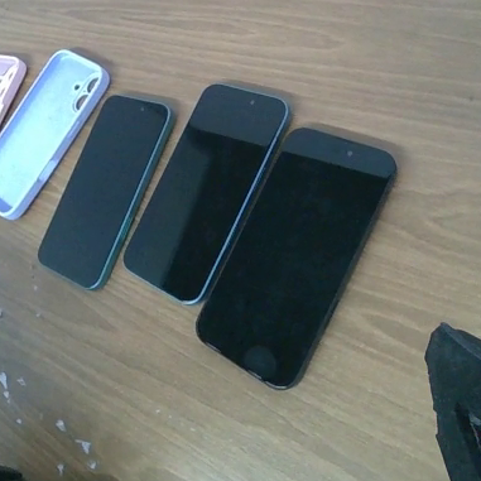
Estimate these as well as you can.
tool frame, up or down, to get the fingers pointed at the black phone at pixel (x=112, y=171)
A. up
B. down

B

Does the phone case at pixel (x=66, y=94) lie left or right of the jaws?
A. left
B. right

A

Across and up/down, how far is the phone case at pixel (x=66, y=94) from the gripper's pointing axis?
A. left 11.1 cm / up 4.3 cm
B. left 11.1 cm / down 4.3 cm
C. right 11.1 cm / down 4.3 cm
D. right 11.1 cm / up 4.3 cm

B

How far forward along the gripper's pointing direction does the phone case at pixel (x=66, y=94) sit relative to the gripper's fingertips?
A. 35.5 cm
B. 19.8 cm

A

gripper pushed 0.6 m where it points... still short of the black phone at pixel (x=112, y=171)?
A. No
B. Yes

A

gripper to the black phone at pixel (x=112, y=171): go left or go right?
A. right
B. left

B

